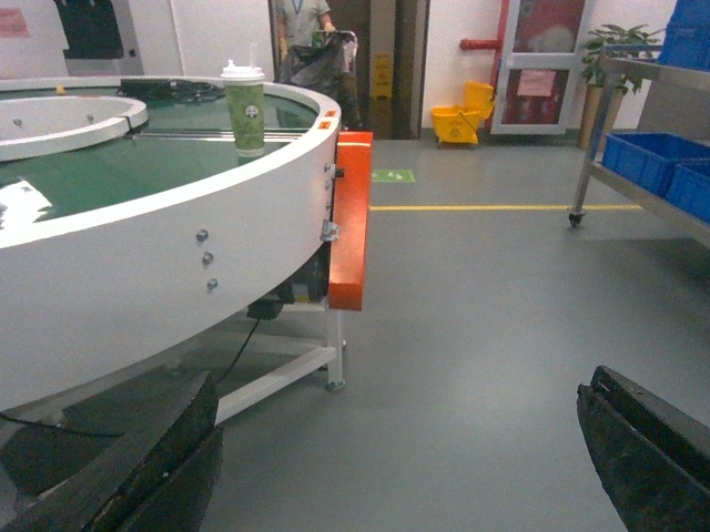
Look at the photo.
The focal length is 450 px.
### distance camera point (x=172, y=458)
approximately 8.0 centimeters

